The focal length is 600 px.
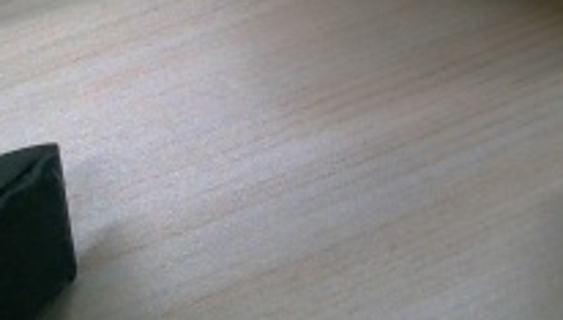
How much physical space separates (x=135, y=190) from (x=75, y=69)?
2.9cm

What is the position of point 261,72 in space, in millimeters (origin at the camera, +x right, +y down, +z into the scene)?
(-4, -17, 114)

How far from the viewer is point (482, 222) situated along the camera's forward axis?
0.328 ft

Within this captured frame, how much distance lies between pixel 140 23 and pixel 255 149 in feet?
0.121

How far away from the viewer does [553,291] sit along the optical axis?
9.5cm

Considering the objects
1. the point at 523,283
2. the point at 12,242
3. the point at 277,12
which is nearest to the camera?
the point at 12,242

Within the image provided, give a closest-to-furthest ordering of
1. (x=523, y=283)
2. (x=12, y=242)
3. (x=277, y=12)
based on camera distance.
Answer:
(x=12, y=242) → (x=523, y=283) → (x=277, y=12)

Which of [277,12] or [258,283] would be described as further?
[277,12]

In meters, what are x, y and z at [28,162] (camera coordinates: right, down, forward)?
(-0.033, 0.000, 0.079)

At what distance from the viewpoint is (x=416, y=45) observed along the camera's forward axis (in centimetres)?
11.5

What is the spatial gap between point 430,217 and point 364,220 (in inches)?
0.44

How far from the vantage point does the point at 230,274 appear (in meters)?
0.098

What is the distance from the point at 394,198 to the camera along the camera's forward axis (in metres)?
0.102

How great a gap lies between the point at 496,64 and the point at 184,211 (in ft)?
0.213

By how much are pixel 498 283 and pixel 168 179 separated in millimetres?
58

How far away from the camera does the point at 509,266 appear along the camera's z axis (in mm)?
97

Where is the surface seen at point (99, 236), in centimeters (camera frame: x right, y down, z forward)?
(-3.0, 1.3, 10.1)

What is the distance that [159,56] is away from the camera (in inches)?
4.56

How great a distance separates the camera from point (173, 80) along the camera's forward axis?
0.372ft

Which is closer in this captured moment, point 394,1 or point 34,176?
point 34,176

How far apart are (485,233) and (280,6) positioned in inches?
2.34

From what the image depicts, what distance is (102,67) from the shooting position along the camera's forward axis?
115 mm
